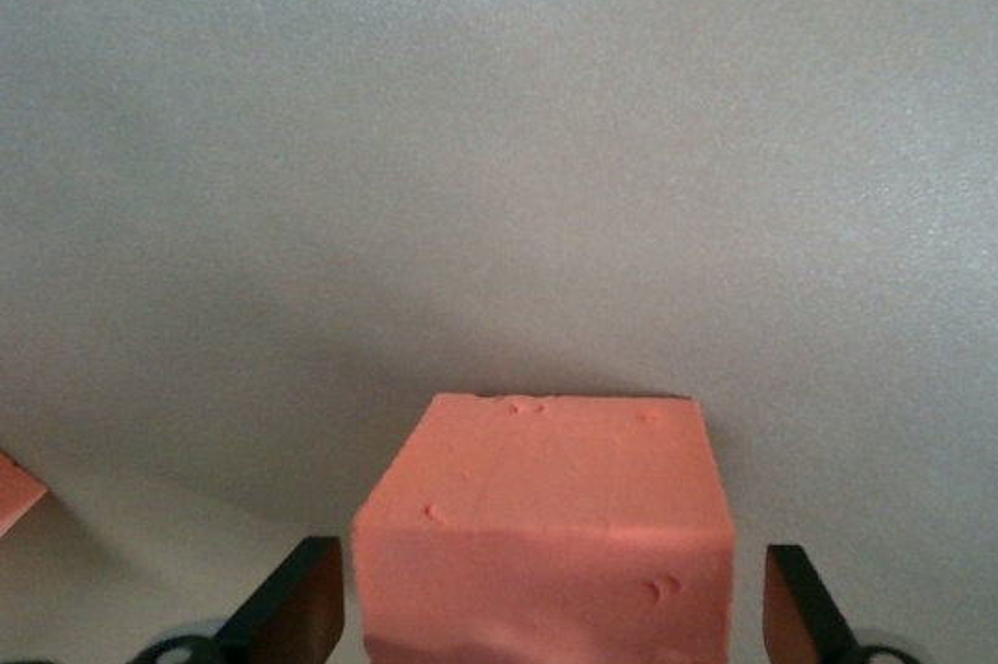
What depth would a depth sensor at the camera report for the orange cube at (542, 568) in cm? 11.5
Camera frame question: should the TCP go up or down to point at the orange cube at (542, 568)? up
